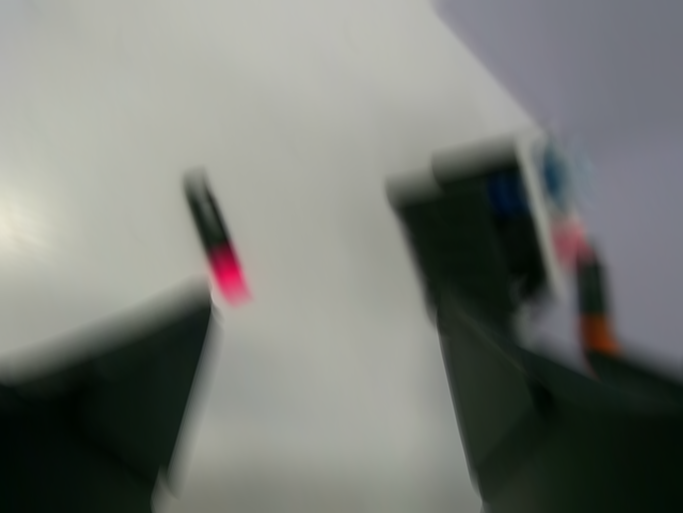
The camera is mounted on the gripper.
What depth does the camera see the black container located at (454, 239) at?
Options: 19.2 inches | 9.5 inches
19.2 inches
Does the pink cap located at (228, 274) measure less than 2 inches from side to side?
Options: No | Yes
Yes
